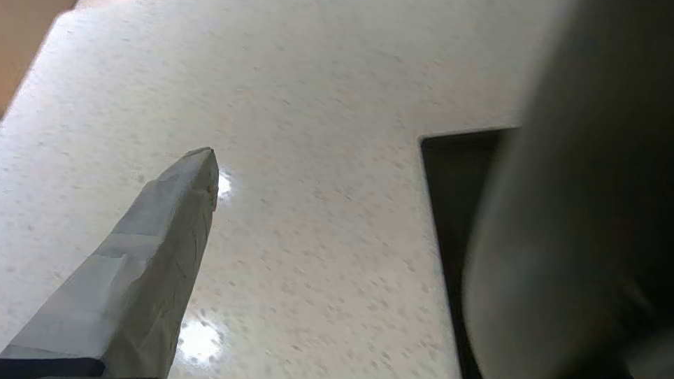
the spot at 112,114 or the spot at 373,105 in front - the spot at 373,105
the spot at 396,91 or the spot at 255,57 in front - the spot at 396,91
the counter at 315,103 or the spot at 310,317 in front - the spot at 310,317
